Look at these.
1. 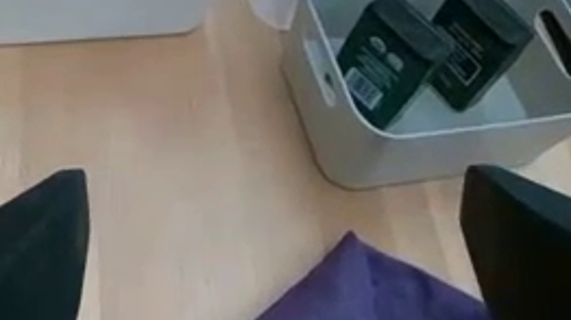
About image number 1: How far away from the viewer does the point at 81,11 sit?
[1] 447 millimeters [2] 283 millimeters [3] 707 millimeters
1

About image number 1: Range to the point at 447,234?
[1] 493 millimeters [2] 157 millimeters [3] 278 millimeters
1

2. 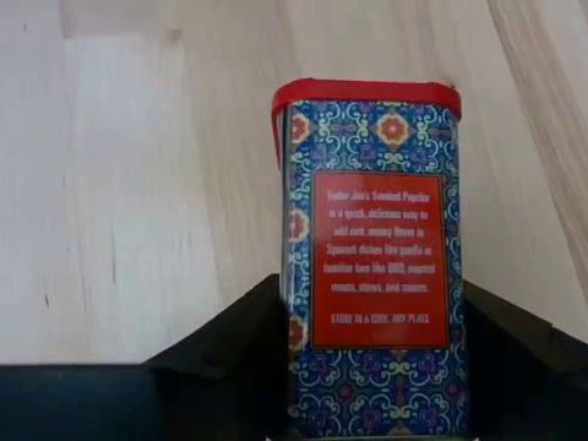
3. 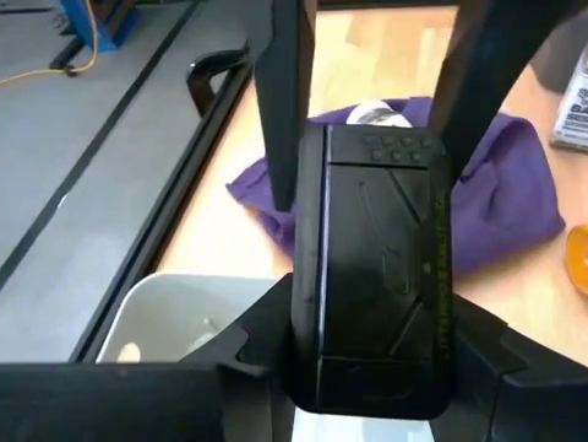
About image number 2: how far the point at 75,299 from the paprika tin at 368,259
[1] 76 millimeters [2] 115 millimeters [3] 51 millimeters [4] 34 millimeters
2

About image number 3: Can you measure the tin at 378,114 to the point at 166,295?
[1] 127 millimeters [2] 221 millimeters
2

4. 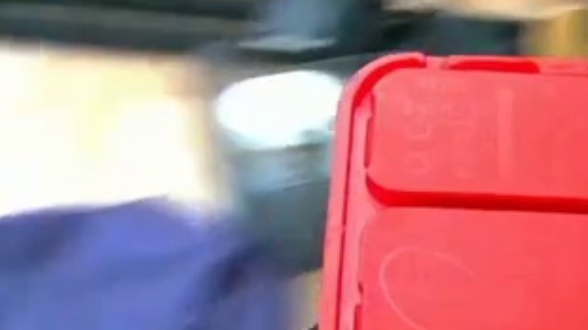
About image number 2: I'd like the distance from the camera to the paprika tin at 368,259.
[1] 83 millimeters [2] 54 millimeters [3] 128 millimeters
1

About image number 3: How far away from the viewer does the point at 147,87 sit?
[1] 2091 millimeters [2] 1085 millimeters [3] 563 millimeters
1

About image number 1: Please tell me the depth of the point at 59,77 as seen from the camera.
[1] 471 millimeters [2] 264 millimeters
1

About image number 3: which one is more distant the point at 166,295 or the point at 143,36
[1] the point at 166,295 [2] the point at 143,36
2

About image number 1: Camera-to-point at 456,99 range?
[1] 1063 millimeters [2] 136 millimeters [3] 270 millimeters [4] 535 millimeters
4

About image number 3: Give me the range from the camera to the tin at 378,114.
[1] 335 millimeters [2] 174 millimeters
1

